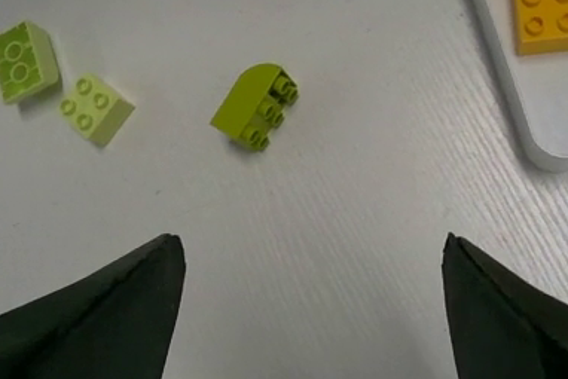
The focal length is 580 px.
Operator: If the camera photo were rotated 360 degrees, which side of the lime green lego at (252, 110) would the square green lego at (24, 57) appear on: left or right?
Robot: left
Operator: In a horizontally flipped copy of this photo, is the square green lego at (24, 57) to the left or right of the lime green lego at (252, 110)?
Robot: right
